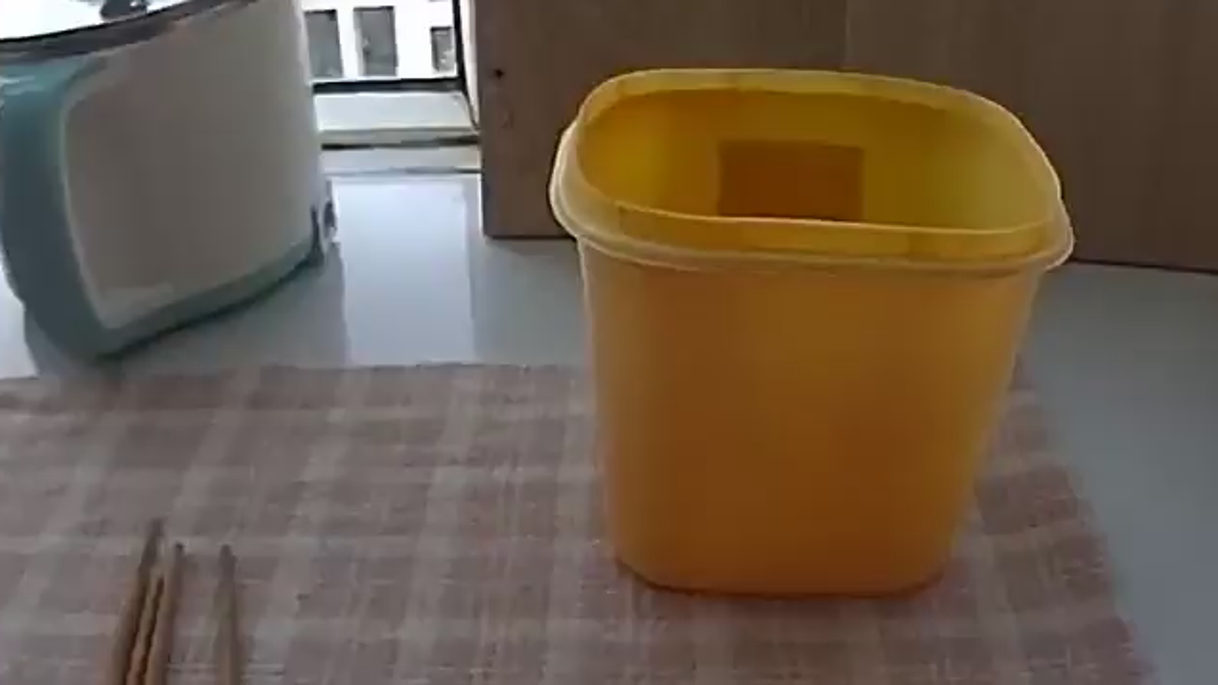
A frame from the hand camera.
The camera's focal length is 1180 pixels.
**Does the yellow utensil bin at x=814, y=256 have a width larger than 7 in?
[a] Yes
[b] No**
[b] No

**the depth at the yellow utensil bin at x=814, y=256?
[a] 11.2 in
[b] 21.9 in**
[a] 11.2 in

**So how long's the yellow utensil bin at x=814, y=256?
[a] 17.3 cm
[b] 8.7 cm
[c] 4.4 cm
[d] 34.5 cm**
[a] 17.3 cm

